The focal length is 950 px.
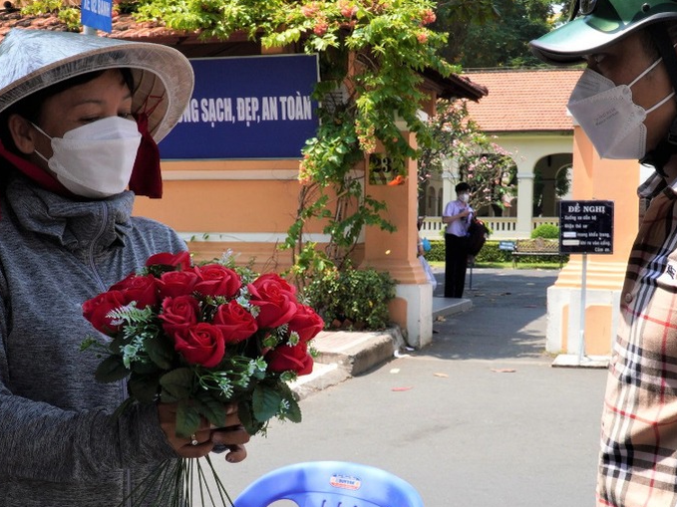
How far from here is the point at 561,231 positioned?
29.6ft

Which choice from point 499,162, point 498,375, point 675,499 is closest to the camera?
point 675,499

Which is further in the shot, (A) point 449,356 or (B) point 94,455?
(A) point 449,356

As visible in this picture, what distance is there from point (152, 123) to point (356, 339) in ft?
22.8

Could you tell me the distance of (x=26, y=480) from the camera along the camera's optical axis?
192cm

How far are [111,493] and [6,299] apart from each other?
451 mm

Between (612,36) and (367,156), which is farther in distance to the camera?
(367,156)

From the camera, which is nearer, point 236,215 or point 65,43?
point 65,43

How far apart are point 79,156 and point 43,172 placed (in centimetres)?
9

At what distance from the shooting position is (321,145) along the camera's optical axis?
9.42 metres

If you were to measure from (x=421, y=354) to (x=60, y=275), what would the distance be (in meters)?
8.34

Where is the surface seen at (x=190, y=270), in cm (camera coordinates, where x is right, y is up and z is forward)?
(-28, -3, 185)

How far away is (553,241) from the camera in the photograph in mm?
26894

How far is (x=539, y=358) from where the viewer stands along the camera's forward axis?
10.0m

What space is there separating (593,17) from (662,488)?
0.85 m

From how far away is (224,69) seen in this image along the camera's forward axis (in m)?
10.2

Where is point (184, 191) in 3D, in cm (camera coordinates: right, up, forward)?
(-169, 68, 1066)

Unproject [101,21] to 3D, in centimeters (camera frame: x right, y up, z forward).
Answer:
(-112, 110, 461)

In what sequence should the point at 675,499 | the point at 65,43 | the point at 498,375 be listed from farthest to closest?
the point at 498,375 > the point at 65,43 > the point at 675,499

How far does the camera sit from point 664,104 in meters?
1.68

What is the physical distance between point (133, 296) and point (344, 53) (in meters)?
8.07

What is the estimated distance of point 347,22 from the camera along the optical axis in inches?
360

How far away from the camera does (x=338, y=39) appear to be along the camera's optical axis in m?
9.31
